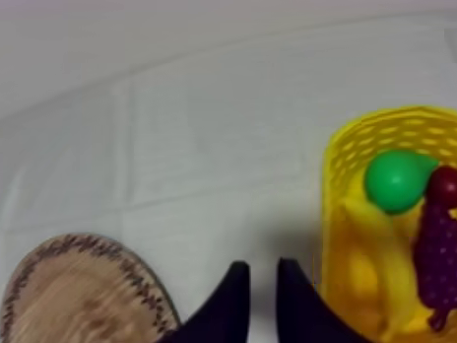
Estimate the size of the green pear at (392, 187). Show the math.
Actual size ≈ 6.8 cm
Endpoints: (382, 210), (409, 150)
Size in pixels = √((409 - 382)² + (210 - 150)²) = 66 px
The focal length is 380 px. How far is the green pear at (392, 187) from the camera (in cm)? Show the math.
Distance = focal length · actual size / size in pixels = 380 · 6.8 / 66 = 39.2 cm
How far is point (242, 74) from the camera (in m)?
0.486
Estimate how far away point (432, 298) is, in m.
0.339
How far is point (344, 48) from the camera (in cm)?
47.9
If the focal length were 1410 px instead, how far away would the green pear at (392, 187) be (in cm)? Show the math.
Distance = focal length · actual size / size in pixels = 1410 · 6.8 / 66 = 145.3 cm
